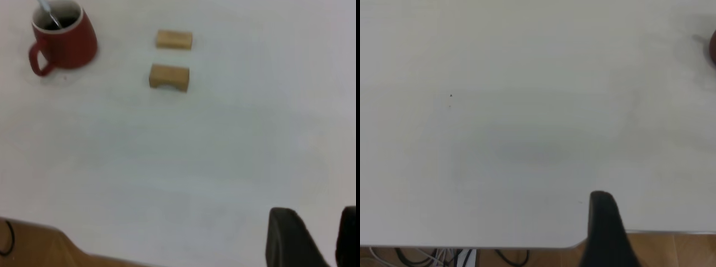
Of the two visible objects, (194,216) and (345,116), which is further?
(345,116)

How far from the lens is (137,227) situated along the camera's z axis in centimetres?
46.4

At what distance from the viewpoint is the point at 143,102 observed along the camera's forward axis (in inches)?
22.03

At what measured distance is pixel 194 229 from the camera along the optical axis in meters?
0.463

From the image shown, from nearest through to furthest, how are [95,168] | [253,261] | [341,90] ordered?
[253,261]
[95,168]
[341,90]

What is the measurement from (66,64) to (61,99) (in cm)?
6.2

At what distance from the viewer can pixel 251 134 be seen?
532mm

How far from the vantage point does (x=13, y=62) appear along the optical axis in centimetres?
59.8

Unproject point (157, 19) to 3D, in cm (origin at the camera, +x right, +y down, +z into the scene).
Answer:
(-3.6, -20.6, 64.7)

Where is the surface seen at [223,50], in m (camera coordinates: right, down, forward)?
(0.077, -0.141, 0.612)

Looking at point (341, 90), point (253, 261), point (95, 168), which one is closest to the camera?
point (253, 261)

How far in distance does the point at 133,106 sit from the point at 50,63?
16.0 centimetres

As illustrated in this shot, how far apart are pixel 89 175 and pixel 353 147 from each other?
0.377 metres

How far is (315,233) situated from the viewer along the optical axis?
46.1 cm

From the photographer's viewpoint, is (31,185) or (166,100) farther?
(166,100)

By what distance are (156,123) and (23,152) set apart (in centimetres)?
19.7

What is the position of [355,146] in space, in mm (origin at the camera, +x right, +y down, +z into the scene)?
(254, 19, 522)

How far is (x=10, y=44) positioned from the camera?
61.7 centimetres

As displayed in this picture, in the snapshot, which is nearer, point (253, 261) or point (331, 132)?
point (253, 261)

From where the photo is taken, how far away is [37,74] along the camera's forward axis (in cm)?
57.4

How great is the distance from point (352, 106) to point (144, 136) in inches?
12.63

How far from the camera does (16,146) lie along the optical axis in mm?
522

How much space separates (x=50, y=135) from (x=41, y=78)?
11.0 cm
